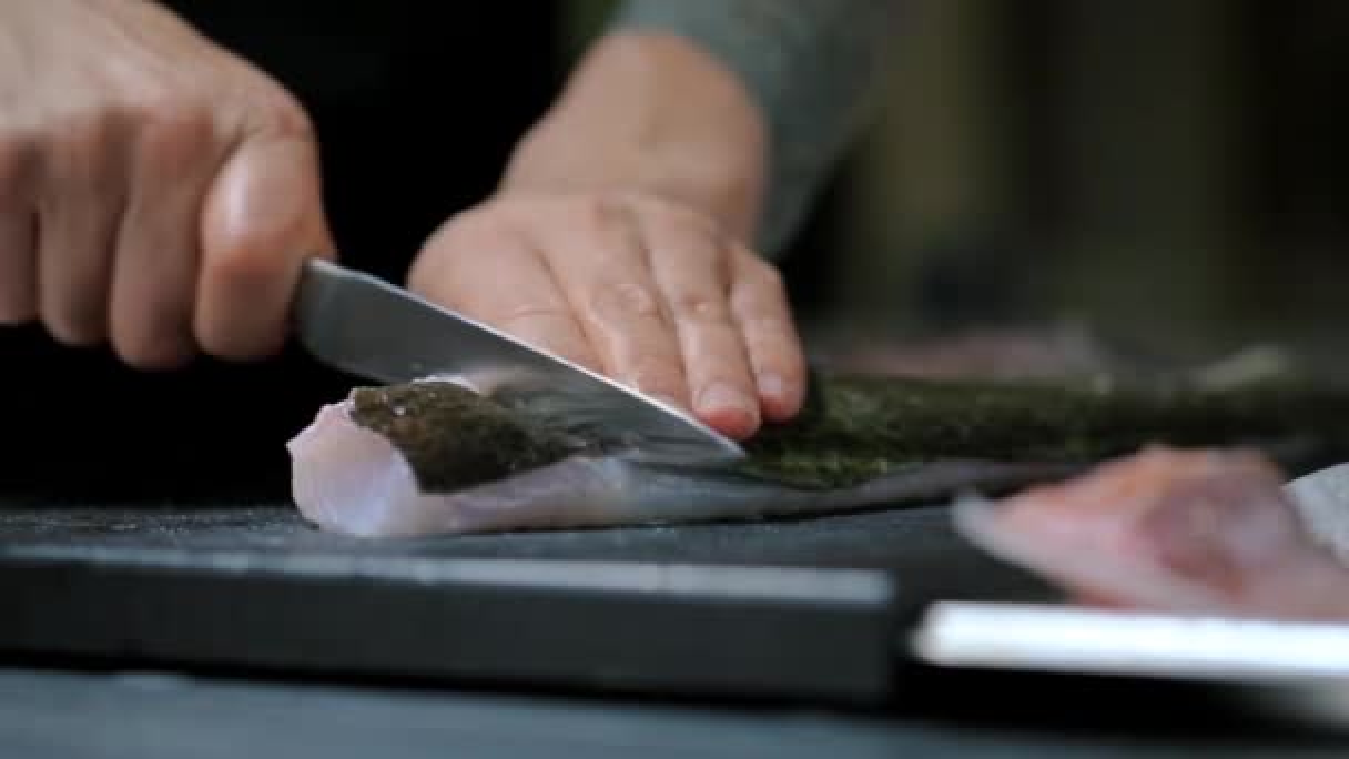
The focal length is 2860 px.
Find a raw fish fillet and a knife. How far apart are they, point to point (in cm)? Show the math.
Raw fish fillet: at (569, 487), depth ≈ 75.0 cm
Knife: at (487, 367), depth ≈ 79.5 cm
Difference in the image plane ≈ 4.0 cm
Depth difference = 79.5 - 75.0 = 4.5 cm
Distance = √(difference in the image plane² + depth difference²) = √(4.0² + 4.5²) = 6.0 cm
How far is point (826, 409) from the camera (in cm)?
82.5
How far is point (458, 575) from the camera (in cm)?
64.5
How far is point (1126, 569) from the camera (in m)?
0.635
